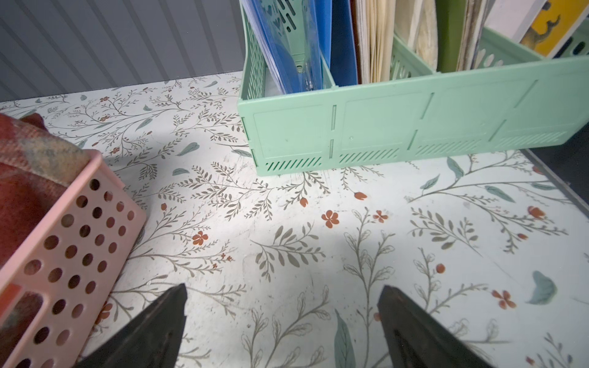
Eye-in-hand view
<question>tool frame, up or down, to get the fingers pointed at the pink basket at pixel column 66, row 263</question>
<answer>down</answer>
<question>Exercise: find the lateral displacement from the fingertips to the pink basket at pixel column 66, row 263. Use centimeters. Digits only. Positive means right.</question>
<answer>-15.4</answer>
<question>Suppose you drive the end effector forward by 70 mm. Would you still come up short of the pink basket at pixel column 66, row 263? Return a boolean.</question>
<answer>false</answer>
